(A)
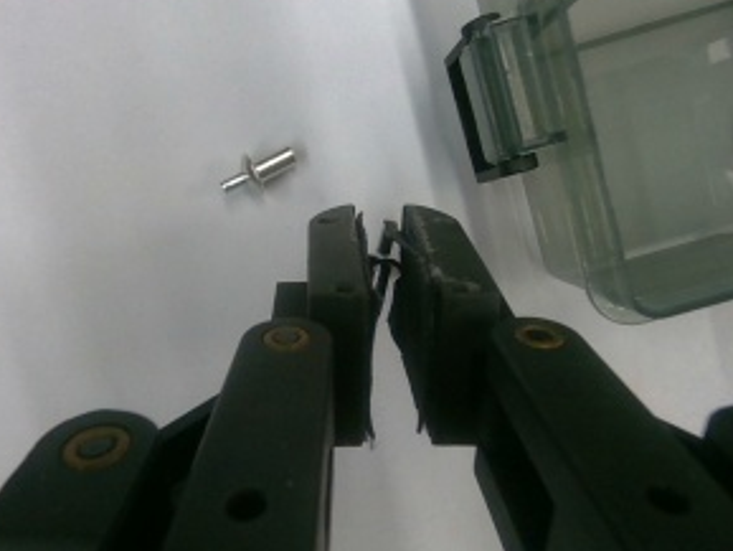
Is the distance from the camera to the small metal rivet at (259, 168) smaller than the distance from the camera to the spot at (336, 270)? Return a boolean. False
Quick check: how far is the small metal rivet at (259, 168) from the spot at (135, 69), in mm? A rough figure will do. 36
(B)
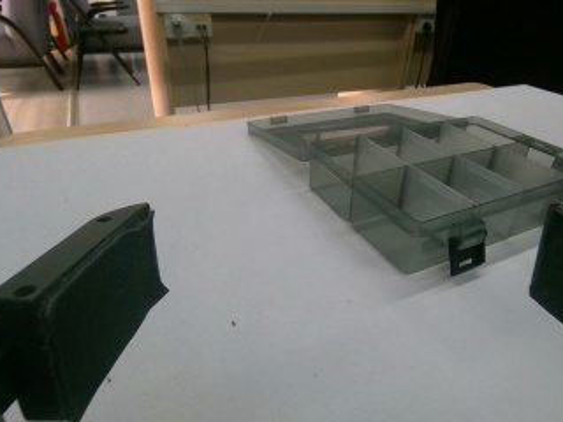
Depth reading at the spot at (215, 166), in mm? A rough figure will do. 363
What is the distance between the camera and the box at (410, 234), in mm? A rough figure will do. 214
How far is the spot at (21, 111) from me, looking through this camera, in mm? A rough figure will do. 2607
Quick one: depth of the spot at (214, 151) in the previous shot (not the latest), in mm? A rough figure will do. 121
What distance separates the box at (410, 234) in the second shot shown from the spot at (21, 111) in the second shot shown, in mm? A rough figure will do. 3056
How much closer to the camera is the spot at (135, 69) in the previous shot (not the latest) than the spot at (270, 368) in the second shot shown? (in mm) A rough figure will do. 65
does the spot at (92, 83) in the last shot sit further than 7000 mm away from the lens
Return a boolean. False
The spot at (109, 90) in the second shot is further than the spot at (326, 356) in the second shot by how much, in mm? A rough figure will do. 2853
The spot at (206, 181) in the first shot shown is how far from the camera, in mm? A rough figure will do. 122
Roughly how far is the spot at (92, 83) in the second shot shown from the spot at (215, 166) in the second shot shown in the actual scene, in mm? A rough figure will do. 3346
